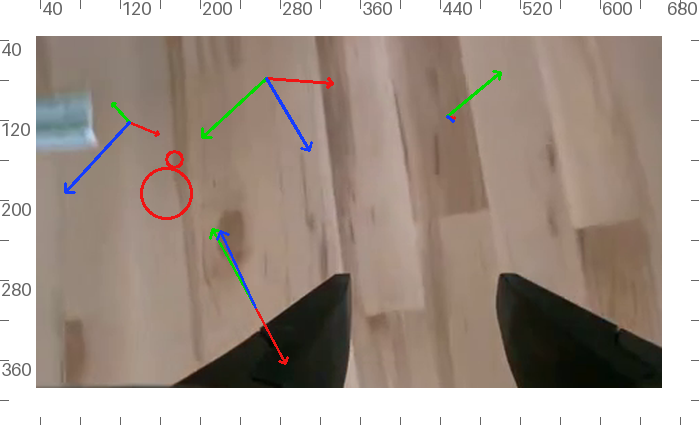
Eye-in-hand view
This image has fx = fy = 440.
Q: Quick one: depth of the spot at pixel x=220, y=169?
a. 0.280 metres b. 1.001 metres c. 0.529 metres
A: a
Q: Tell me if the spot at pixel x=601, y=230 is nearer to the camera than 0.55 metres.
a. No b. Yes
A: b
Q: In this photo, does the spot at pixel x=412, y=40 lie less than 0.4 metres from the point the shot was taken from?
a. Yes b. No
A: a
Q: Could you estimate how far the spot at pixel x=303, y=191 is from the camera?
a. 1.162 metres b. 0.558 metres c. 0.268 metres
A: c
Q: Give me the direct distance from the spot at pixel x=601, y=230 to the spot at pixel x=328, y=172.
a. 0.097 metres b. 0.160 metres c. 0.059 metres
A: b
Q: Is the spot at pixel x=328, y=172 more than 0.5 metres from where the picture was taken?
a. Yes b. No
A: b
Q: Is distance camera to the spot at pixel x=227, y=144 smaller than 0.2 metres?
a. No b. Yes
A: a
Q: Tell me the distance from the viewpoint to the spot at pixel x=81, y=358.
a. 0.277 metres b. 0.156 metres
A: a
